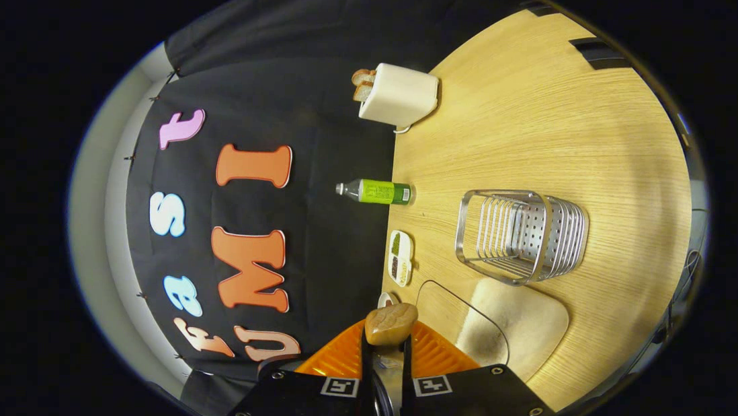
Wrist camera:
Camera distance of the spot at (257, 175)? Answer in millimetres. 687 millimetres
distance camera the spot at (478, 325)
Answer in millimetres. 256 millimetres
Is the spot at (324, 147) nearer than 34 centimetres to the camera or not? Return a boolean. False
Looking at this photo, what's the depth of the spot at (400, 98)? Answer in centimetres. 39.4 centimetres
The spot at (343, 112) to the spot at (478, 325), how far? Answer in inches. 32.9 inches
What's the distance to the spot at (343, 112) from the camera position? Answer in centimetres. 74.2 centimetres
